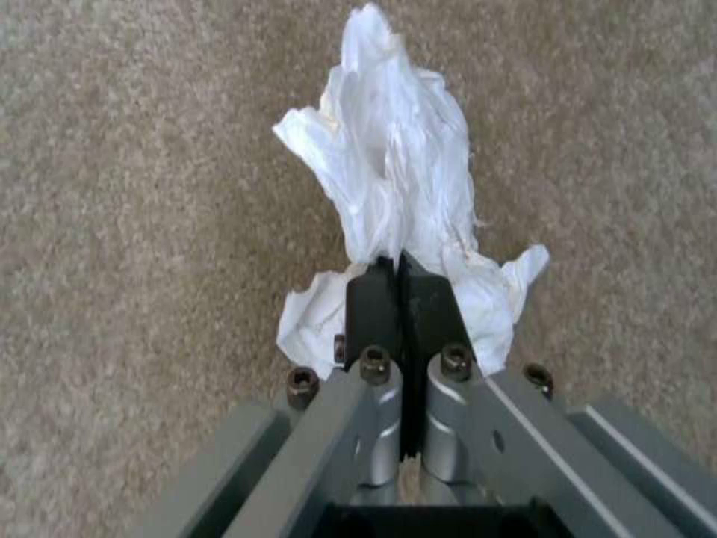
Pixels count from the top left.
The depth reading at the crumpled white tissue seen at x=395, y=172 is 13.2 cm.
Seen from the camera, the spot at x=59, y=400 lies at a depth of 12.8 cm.
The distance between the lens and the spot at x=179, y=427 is 13.0 cm.
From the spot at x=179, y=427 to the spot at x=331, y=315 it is 6.3 cm.
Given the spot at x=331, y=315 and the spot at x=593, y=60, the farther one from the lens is the spot at x=593, y=60.
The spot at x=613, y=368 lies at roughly 14.7 cm from the camera.
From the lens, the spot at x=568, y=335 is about 14.8 cm away.
